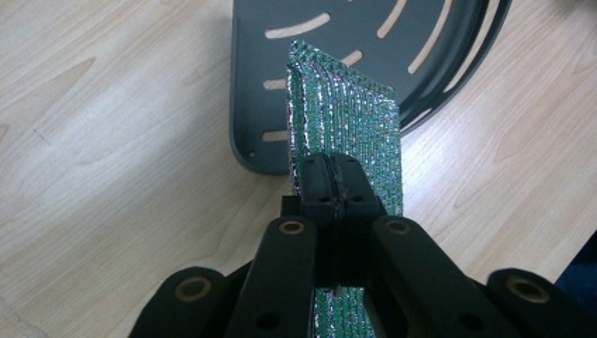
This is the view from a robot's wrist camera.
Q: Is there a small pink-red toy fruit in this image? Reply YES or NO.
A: NO
